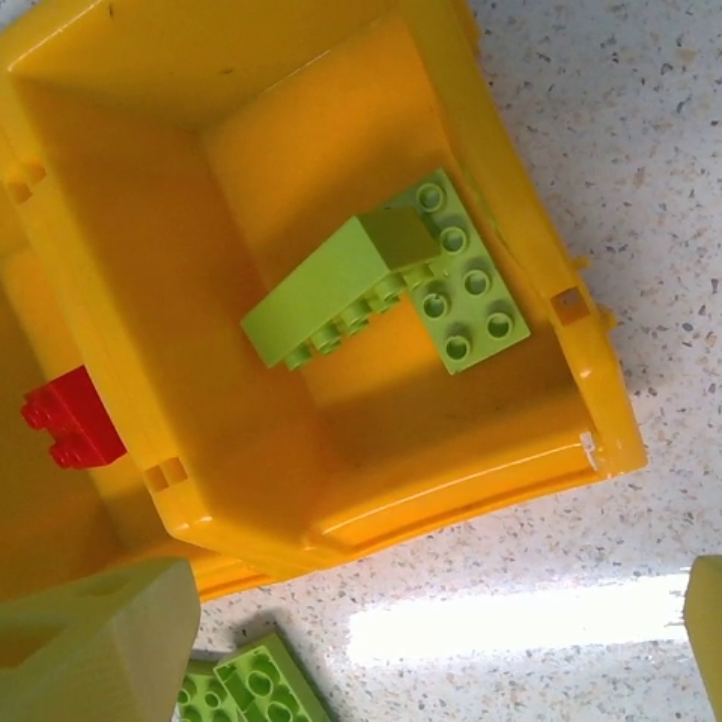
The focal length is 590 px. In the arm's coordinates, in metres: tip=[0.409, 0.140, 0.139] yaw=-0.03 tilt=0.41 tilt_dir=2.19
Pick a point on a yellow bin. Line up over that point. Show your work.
Yellow bin: at (444, 504)
Going straight down, the gripper lands at: (511, 443)
Gap right in the picture ≈ -0.022 m
Gap up in the picture ≈ -0.022 m
Picture right, in the arm's axes = (cos(yaw), sin(yaw)) = (cos(-0.03), sin(-0.03)) = (1.000, -0.030)
Picture up, in the arm's axes = (-sin(yaw), cos(yaw)) = (0.030, 1.000)
Move = gap right · picture right + gap up · picture up = -0.022 · (1.000, -0.030) + (-0.022) · (0.030, 1.000) = (-0.023, -0.021) m
New position = tip + move = (0.409, 0.140) + (-0.023, -0.021) = (0.386, 0.119) m
Distance to move = √((-0.023)² + (-0.021)²) = 0.031 m
Lined up before moving (within 0.02 m)? 0.031 ≥ 0.02, so no
